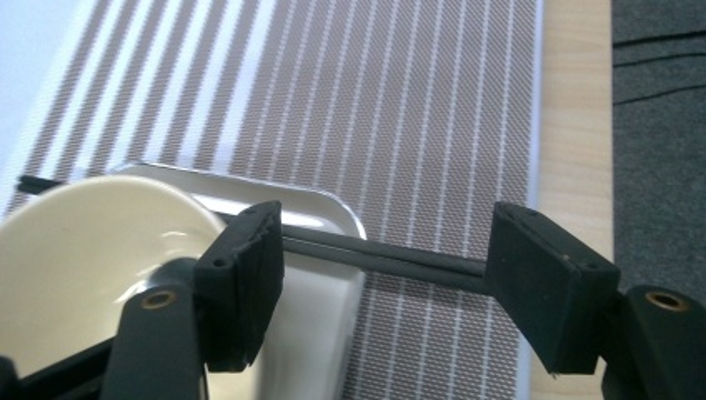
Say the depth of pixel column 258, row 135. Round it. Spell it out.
Twenty centimetres.
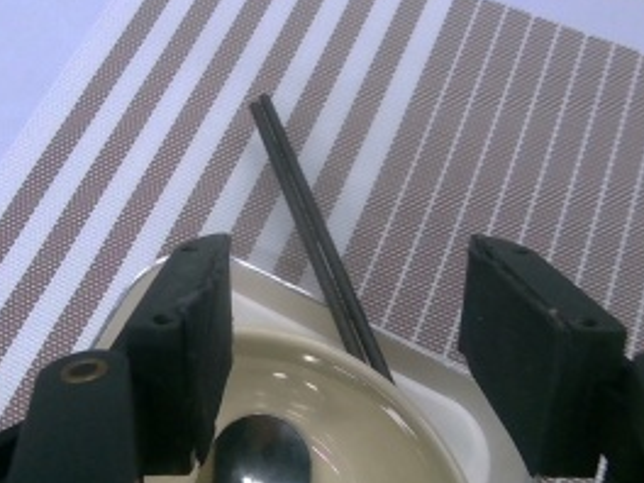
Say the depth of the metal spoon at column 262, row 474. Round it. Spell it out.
Sixteen centimetres.
